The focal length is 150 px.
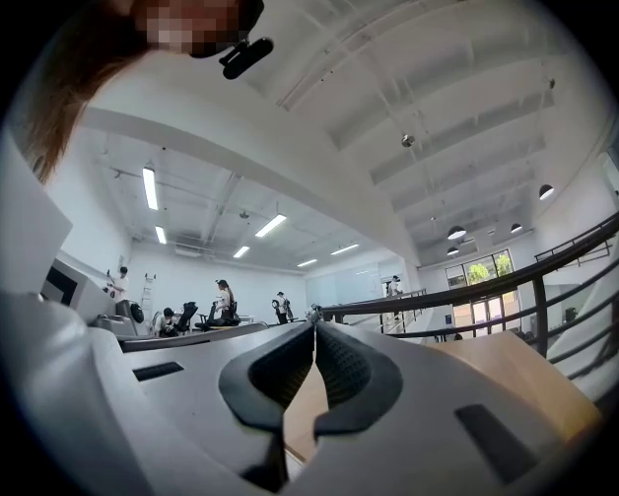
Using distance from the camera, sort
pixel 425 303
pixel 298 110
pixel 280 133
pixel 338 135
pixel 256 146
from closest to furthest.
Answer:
pixel 425 303 → pixel 256 146 → pixel 280 133 → pixel 298 110 → pixel 338 135

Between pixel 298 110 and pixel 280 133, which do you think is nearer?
pixel 280 133

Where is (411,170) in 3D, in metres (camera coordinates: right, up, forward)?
(2.512, 1.934, 2.983)

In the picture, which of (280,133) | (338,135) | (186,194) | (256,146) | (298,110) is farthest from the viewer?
(186,194)

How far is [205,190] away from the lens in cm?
282.4

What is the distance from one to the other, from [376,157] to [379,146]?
0.282 metres

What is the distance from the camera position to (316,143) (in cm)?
196.1

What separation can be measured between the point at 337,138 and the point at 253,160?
2.056m

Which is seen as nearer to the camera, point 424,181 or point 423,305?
point 423,305

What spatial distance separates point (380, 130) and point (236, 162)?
267.8 cm

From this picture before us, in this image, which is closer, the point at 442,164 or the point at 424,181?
the point at 442,164

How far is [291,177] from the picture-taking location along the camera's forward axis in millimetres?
1368

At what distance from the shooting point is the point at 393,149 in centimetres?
255.1

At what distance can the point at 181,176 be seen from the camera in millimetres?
2305

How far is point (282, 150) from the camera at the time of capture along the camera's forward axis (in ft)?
4.528

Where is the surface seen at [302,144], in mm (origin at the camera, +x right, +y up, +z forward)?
(-101, 1318, 1669)

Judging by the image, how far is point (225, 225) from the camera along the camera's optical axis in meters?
4.416

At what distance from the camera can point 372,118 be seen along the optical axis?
1915mm

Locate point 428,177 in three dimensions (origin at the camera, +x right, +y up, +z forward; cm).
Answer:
(318.1, 189.0, 312.0)

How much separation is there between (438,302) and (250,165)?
66.64 inches

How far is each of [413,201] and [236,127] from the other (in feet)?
15.570

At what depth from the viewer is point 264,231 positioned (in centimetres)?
364.0

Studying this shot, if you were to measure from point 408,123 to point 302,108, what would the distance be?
76.72 inches
